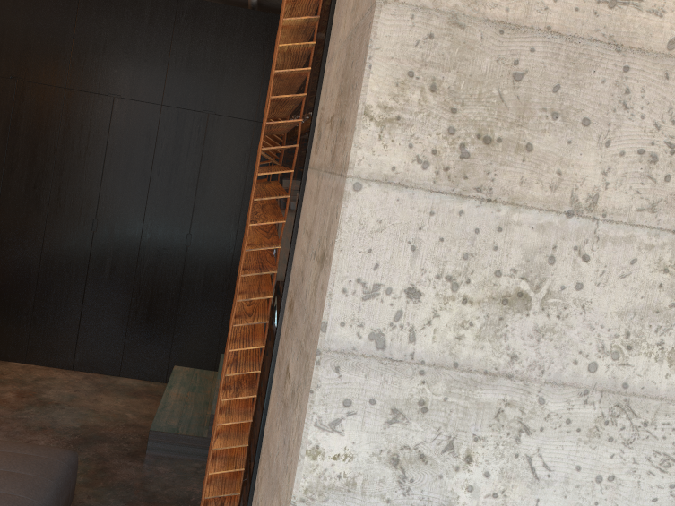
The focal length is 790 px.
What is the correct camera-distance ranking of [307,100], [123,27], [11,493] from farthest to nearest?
[123,27] > [11,493] > [307,100]

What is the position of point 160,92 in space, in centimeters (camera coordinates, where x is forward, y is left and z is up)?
(609, 137, 124)

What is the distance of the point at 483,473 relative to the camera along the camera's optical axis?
3.12 feet

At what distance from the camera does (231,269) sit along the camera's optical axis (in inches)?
248

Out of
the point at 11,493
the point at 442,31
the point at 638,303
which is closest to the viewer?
the point at 442,31

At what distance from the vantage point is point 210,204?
6233 mm

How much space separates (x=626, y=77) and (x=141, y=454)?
4490 mm

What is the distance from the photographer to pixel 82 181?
6112 millimetres

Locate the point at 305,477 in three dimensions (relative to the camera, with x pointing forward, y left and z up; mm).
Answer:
(930, 37, -259)

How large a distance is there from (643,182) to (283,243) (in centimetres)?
122

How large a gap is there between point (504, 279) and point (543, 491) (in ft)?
0.85

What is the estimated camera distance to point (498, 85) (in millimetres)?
898

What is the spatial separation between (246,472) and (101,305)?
176 inches

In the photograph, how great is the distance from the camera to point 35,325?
6.21 meters

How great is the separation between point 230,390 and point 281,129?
683 mm

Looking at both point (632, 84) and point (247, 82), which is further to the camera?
point (247, 82)

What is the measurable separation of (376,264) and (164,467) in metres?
4.19

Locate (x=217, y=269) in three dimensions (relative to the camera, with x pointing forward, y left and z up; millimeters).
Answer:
(6298, 951, -127)

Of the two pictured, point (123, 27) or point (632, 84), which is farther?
point (123, 27)

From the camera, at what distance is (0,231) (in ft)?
20.0

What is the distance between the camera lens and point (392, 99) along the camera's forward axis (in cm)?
89

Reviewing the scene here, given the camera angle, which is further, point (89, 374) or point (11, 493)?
point (89, 374)

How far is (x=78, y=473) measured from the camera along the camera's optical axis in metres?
4.47
